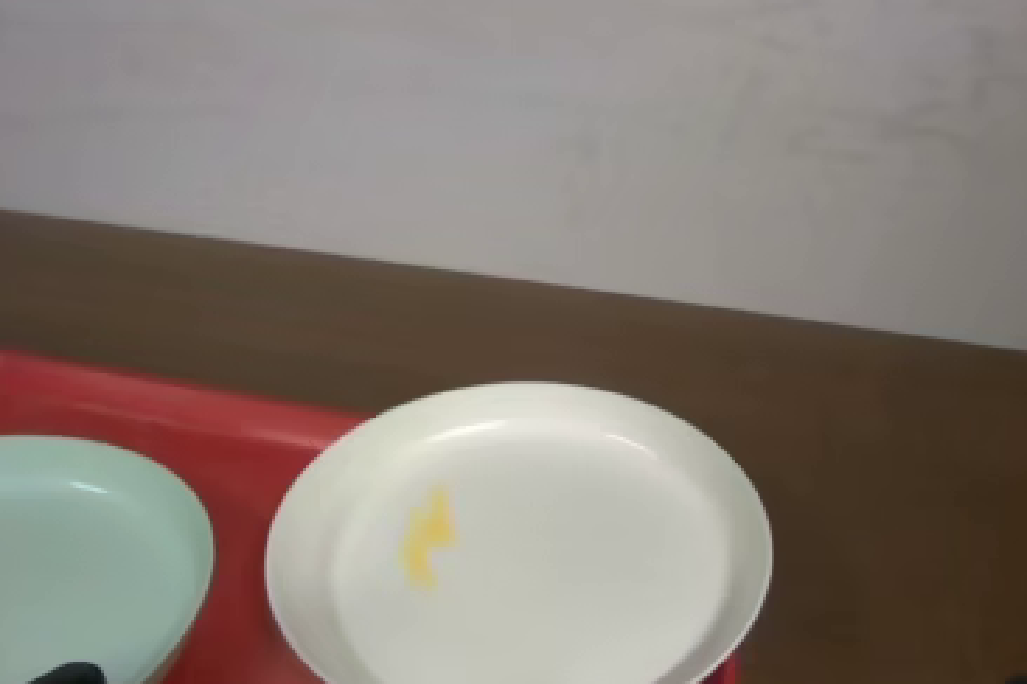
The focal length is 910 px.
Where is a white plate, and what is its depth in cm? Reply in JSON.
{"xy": [520, 553], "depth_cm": 35.8}
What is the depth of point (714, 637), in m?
0.315
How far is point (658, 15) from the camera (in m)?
0.549
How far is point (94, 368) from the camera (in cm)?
44.9
